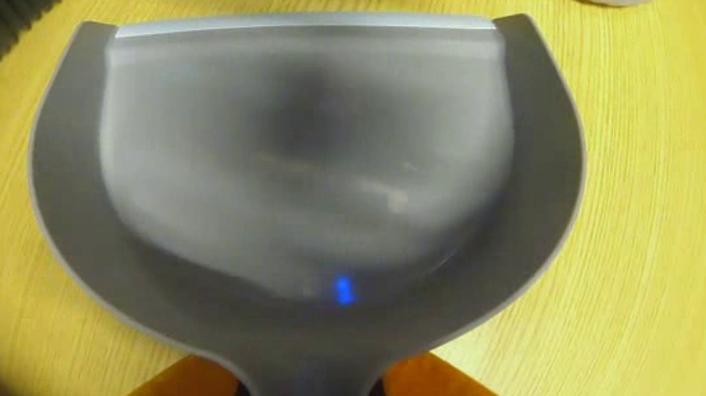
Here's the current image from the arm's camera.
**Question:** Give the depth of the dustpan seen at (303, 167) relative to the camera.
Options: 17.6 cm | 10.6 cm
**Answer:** 17.6 cm

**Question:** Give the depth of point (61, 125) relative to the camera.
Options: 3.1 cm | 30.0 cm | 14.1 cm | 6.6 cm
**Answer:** 14.1 cm

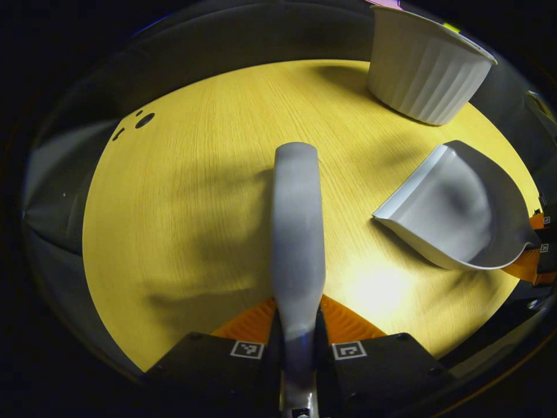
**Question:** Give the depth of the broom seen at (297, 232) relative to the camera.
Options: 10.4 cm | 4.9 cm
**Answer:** 10.4 cm

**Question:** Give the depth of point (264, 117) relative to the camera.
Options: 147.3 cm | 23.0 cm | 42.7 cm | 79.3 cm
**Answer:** 23.0 cm

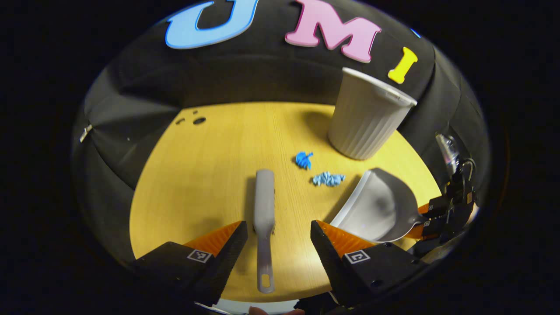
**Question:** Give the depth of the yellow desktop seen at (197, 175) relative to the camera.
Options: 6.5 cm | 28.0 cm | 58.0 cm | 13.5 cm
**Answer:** 28.0 cm

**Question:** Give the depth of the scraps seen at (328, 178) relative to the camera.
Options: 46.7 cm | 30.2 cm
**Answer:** 30.2 cm

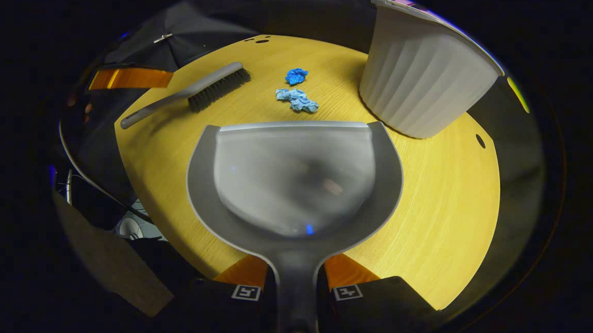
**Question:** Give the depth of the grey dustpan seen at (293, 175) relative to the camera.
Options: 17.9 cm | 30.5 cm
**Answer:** 17.9 cm

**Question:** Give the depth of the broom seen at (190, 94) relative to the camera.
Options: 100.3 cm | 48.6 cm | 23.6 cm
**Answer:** 23.6 cm

